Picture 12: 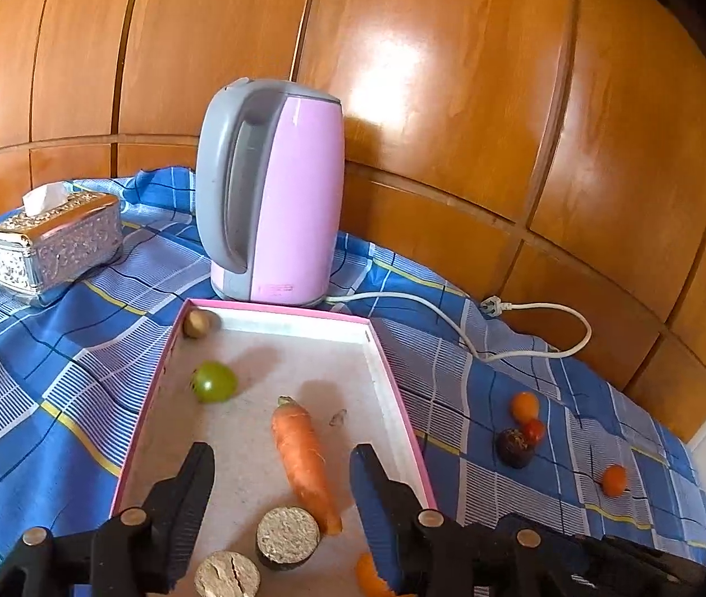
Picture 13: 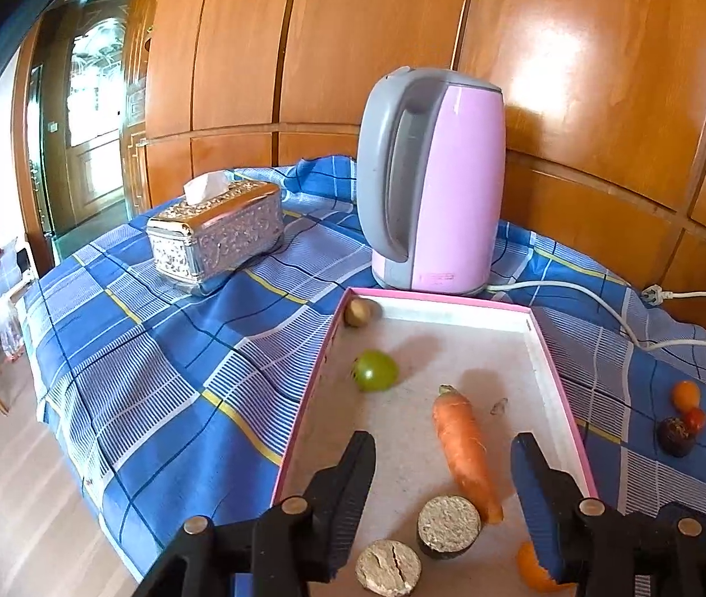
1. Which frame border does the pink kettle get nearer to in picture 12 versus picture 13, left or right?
left
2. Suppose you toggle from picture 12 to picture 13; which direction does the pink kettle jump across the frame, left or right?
right
